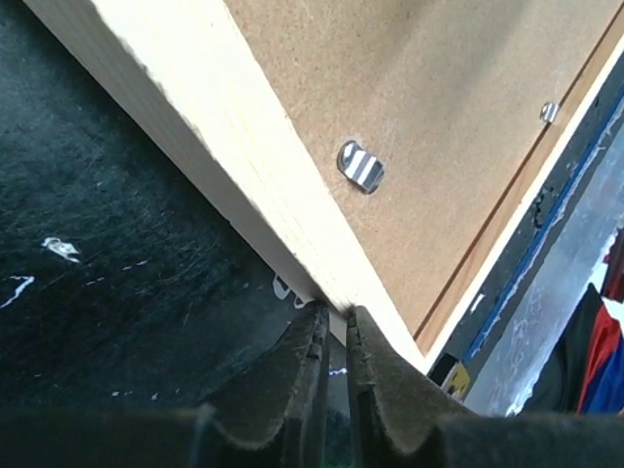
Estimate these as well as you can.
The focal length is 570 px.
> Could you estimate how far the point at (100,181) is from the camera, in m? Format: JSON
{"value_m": 0.095}
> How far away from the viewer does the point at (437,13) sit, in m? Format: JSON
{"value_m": 0.143}
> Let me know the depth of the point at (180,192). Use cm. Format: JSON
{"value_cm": 11.0}
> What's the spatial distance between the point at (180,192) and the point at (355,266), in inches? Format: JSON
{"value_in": 1.9}
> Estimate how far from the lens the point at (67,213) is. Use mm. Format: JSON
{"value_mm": 93}
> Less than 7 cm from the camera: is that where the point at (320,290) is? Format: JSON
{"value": false}
